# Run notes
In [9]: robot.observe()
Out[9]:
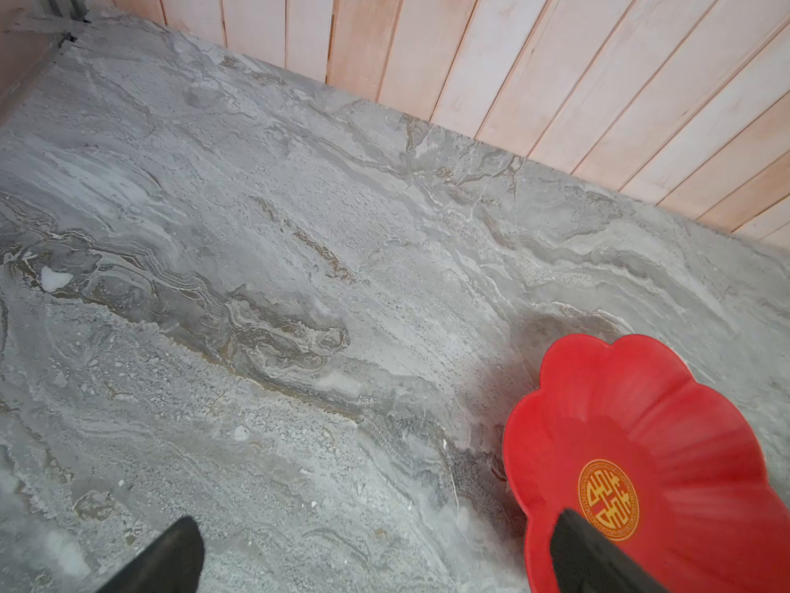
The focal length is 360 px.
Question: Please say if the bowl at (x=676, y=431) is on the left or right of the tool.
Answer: Right.

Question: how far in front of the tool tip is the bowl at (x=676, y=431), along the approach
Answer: 186 mm.

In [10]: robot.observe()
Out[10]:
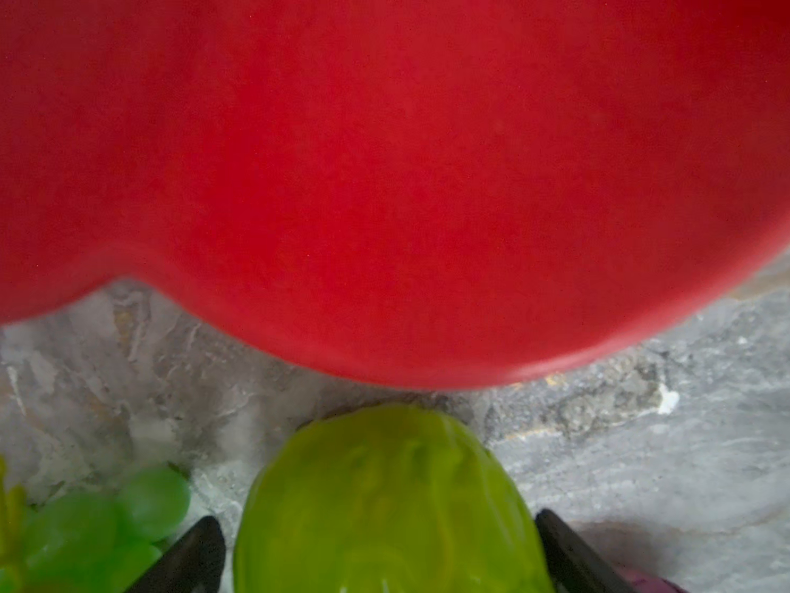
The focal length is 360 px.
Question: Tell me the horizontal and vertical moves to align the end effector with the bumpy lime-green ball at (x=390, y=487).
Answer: 3 mm right / 34 mm up.

